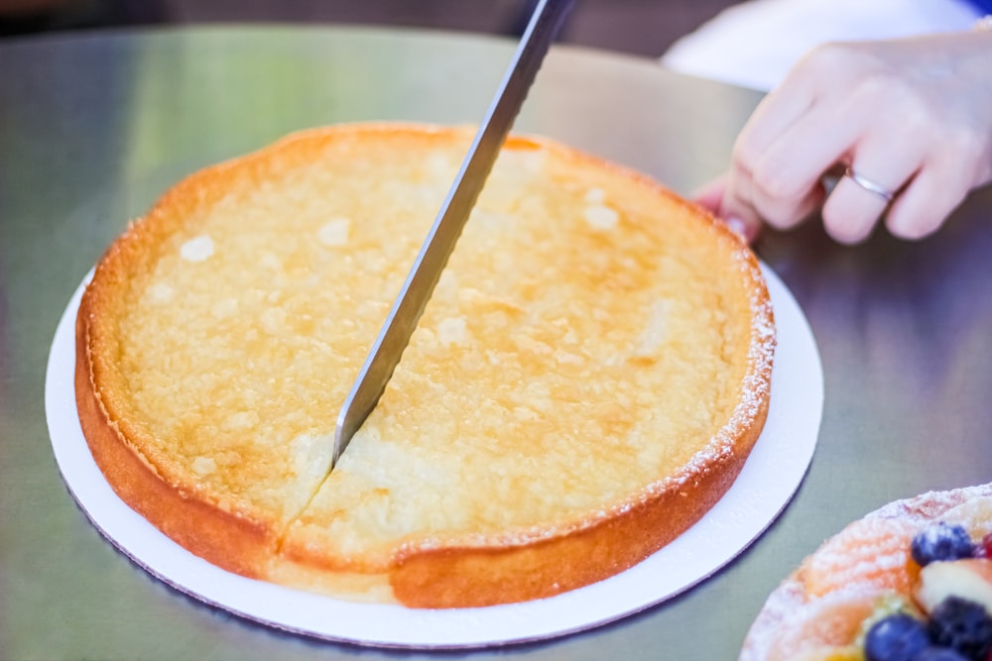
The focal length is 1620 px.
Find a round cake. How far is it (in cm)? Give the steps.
Pixel: (482, 391)
Endpoints: (80, 362), (770, 372)
Apparent span = √((770 − 80)² + (372 − 362)²) = 690 px
True span ≈ 22.5 cm
Depth = focal length × true span / apparent span = 1620 × 22.5 / 690 = 52.8 cm
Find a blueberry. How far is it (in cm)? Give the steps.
Pixel: (941, 544)
Endpoints: (910, 548), (970, 540)
Apparent span = √((970 − 910)² + (548 − 540)²) = 61 px
True span ≈ 1.7 cm
Depth = focal length × true span / apparent span = 1620 × 1.7 / 61 = 45.1 cm
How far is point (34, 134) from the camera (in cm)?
69.2
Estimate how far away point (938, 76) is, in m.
0.610
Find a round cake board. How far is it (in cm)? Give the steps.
Pixel: (473, 623)
Endpoints: (116, 546), (789, 498)
Apparent span = √((789 − 116)² + (546 − 498)²) = 675 px
True span ≈ 20.0 cm
Depth = focal length × true span / apparent span = 1620 × 20.0 / 675 = 48.0 cm
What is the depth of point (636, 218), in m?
0.618
